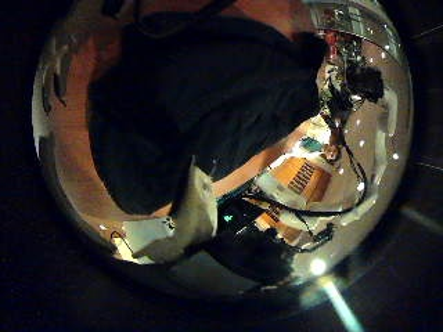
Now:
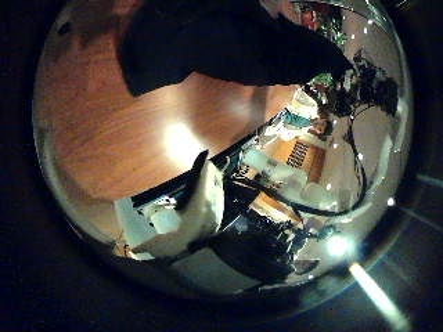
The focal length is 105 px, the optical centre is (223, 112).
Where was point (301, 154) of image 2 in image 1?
[307, 175]
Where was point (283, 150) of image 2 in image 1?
[290, 170]
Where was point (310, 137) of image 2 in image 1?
[319, 160]
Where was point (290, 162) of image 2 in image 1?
[294, 183]
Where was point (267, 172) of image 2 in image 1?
[275, 196]
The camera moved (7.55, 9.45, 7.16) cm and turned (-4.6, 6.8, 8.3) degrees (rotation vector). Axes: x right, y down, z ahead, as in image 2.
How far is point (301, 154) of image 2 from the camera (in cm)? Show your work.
Match in image 1: (307, 175)
Lens distortion: too large to triangulate
Estimated depth ≈ 417.8 cm
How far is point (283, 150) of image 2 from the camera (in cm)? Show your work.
Match in image 1: (290, 170)
Lens distortion: too large to triangulate
Estimated depth ≈ 461.2 cm
